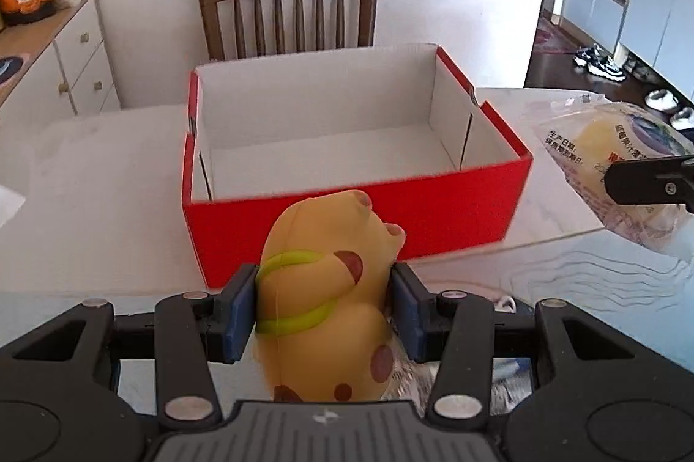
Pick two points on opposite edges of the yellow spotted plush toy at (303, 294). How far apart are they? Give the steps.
Physical size ≈ 3.7 cm
Edge pixels: (257, 293), (386, 298)
Size in pixels = √((386 − 257)² + (298 − 293)²) = 129 px
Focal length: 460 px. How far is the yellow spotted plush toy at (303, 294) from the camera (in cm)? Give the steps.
Distance = focal length × physical size / size in pixels = 460 × 3.7 / 129 = 13.2 cm
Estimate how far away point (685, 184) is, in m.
0.129
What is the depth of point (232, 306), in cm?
10.7
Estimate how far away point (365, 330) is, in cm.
12.0
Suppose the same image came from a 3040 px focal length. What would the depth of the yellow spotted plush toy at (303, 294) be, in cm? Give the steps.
Distance = focal length × physical size / size in pixels = 3040 × 3.7 / 129 = 87.2 cm
